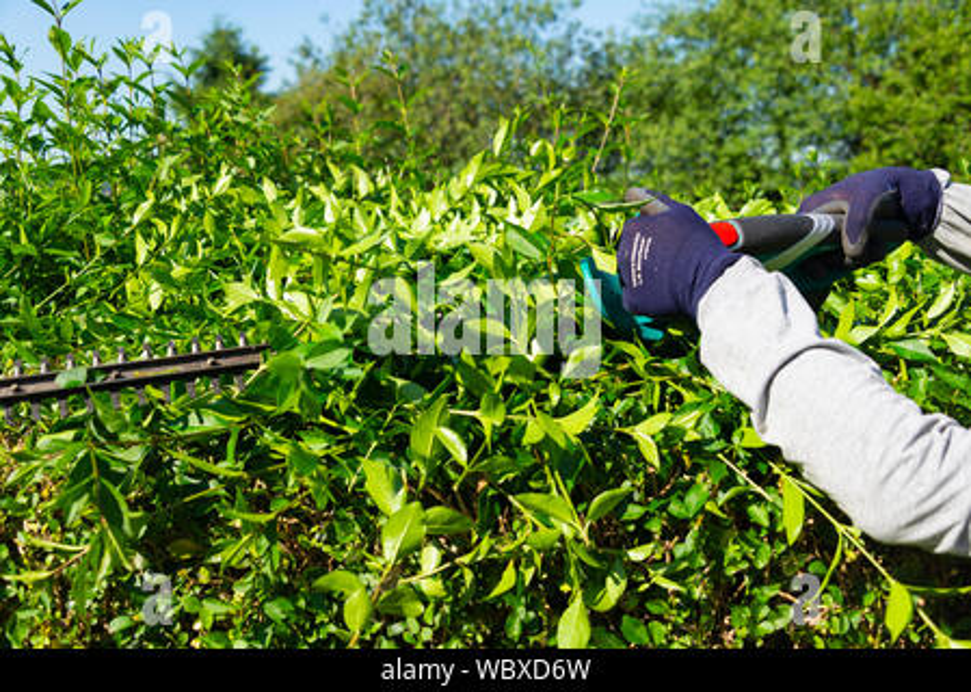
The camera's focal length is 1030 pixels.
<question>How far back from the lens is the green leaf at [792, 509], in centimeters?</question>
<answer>~87.8 cm.</answer>
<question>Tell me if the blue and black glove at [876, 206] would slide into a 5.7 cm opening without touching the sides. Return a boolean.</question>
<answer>False</answer>
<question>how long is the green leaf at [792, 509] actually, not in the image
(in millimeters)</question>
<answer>~57 mm.</answer>
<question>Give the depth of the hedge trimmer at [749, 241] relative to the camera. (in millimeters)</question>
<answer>~1000 mm.</answer>
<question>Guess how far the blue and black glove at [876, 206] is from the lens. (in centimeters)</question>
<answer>~103.8 cm.</answer>
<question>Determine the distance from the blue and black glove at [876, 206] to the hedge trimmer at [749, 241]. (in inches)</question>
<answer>~5.8 in.</answer>
